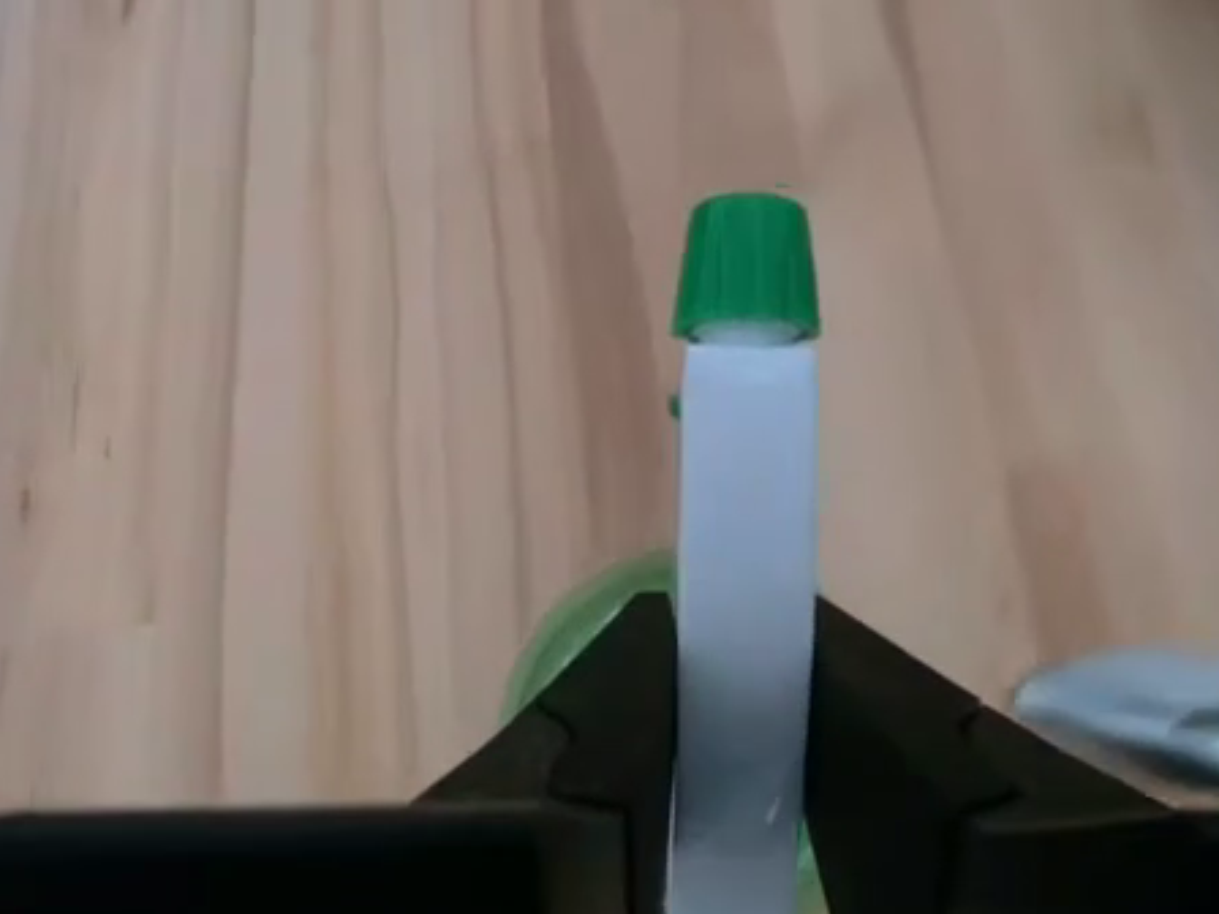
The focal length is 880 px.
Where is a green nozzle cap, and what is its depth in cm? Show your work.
Location: (749, 248)
Opposite edges: (685, 267), (813, 264)
Size in the image = sqrt((813 - 685)**2 + (267 - 264)**2) = 128 px
Real size ~ 1.3 cm
Distance from the camera = focal length * real size / size in the image = 880 * 1.3 / 128 = 8.9 cm
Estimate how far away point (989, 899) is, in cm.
5.3
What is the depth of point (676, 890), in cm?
9.0
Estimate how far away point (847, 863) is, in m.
0.080
